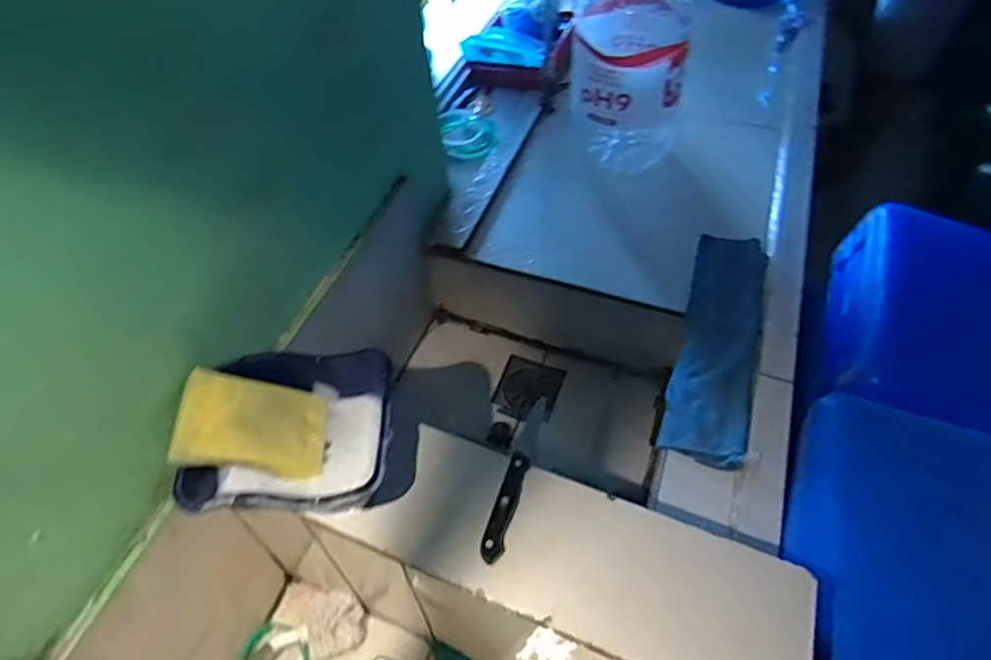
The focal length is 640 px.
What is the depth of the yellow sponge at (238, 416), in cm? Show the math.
Edge pixels: (175, 415), (326, 434)
Real span across the view ≈ 15.6 cm
Span in the image = √((326 - 175)² + (434 - 415)²) = 152 px
Distance = focal length · real span / span in the image = 640 · 15.6 / 152 = 65.7 cm
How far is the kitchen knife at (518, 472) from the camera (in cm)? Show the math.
Edge pixels: (540, 398), (487, 563)
Real span across the view ≈ 17.8 cm
Span in the image = √((540 - 487)² + (563 - 398)²) = 173 px
Distance = focal length · real span / span in the image = 640 · 17.8 / 173 = 65.8 cm
